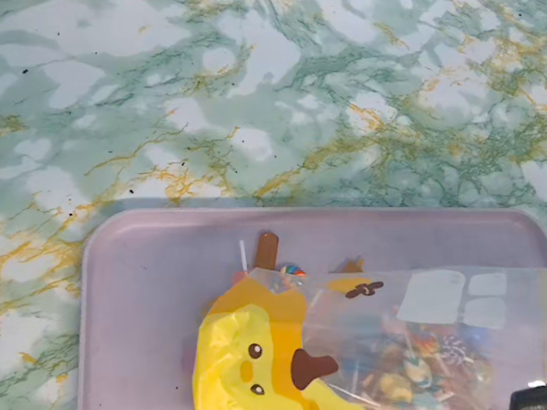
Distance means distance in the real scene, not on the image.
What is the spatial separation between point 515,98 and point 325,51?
21.5cm

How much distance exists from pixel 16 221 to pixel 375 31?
0.35m

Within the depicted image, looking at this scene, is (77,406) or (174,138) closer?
(77,406)

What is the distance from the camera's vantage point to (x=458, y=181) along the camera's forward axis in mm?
463

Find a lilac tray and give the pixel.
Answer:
(142, 326)

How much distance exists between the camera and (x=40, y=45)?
0.40 meters

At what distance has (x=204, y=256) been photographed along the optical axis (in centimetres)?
37.3

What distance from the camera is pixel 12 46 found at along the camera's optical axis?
1.304 ft

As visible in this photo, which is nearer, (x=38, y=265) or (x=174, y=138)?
(x=38, y=265)

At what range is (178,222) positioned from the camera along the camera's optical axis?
376 mm

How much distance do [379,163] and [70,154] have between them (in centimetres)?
24.4

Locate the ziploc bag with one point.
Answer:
[423, 357]

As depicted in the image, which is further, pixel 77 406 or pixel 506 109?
pixel 506 109

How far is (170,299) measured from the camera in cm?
35.7

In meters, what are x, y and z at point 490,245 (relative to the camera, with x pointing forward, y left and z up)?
(0.441, -0.195, -0.033)

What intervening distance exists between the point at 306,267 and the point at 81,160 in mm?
176

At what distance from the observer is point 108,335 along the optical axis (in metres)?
0.34

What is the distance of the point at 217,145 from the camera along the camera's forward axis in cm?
41.2

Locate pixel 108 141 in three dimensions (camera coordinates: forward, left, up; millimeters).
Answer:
(390, 115, 43)
